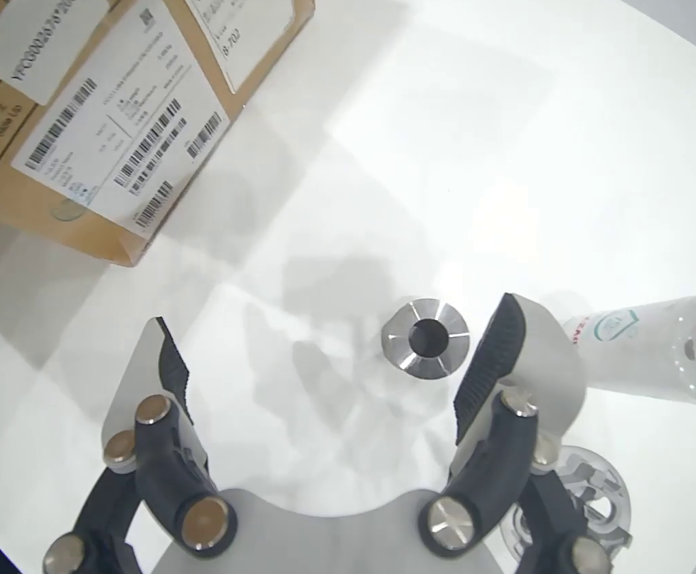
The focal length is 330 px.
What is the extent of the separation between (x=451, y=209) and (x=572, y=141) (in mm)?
95

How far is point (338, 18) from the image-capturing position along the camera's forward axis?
0.234 metres

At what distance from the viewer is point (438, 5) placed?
0.755ft

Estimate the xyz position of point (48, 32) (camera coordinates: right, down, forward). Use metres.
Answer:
(-0.114, -0.097, 0.111)

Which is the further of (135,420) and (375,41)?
(375,41)

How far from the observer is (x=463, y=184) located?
211mm

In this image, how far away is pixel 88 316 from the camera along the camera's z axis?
215mm

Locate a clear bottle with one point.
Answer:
(668,347)

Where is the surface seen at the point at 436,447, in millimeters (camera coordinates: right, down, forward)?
(51, 95, 192)

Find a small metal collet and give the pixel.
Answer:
(423,340)

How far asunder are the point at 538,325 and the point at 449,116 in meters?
0.181

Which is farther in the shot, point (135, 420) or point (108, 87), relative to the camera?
point (108, 87)

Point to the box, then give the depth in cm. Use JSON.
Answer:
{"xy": [88, 60], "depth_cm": 12.9}

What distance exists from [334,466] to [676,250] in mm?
252

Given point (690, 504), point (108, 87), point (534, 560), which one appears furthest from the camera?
point (690, 504)

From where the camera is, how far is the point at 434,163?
0.703 feet

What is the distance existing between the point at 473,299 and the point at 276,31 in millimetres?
220

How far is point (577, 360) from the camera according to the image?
82 millimetres

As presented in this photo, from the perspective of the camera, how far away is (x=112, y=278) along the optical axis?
0.714 feet

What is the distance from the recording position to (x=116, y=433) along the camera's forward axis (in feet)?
0.260
